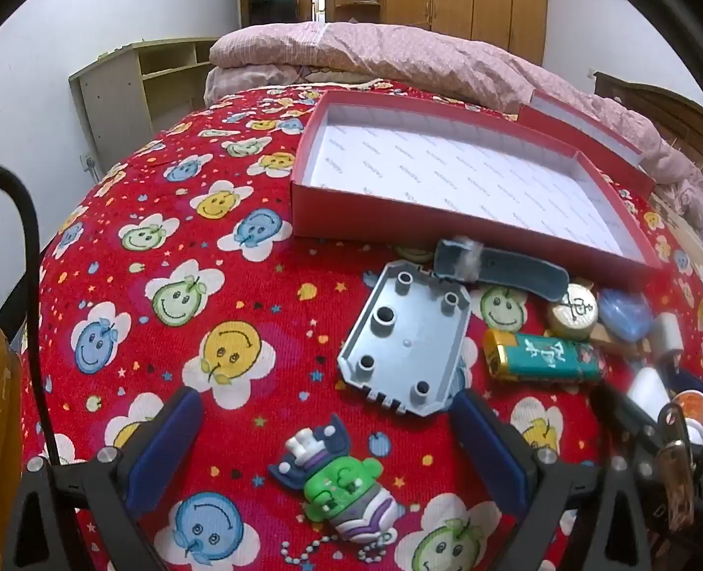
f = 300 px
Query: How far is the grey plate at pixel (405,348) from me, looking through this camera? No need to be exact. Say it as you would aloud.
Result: twelve centimetres
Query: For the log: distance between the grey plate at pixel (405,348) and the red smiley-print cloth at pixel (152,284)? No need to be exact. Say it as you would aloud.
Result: thirteen centimetres
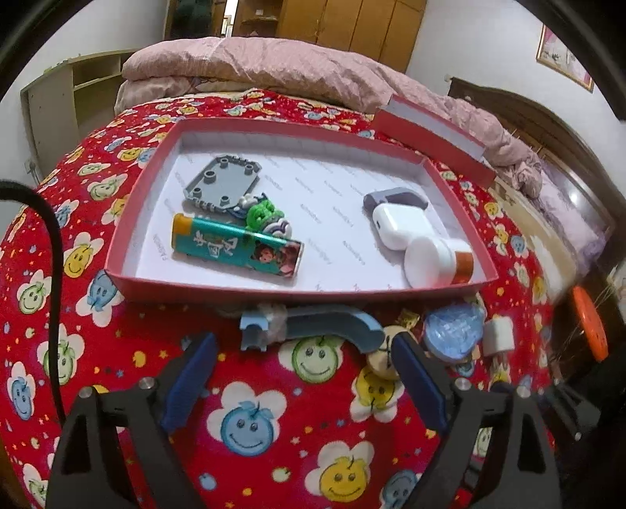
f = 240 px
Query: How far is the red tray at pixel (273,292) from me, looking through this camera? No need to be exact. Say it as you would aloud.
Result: eleven centimetres
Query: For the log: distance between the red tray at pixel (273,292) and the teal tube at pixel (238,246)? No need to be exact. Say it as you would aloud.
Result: four centimetres
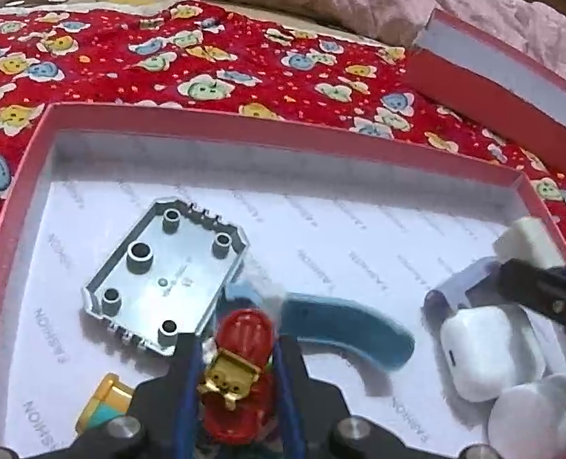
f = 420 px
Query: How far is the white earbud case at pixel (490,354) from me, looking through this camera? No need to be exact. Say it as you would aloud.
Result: sixteen centimetres
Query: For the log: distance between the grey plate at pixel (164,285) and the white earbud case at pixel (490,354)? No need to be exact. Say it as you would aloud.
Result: fourteen centimetres
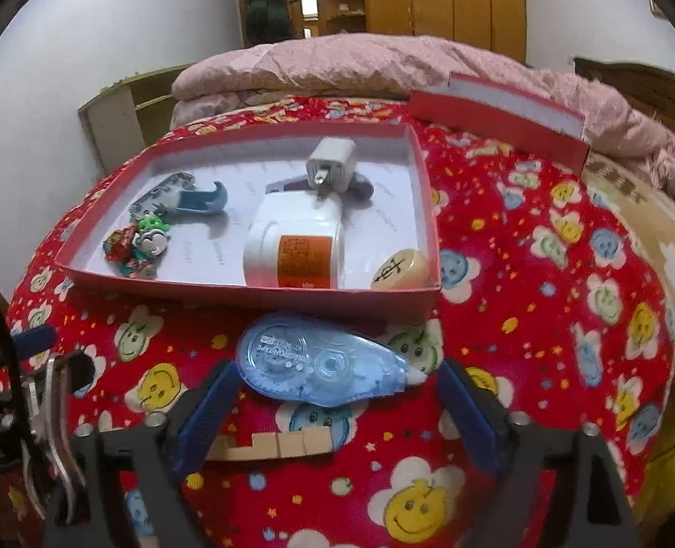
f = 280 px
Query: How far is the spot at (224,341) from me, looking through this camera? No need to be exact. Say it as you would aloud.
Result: fourteen centimetres
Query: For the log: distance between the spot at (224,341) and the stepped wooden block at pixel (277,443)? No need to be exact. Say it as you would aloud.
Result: six centimetres
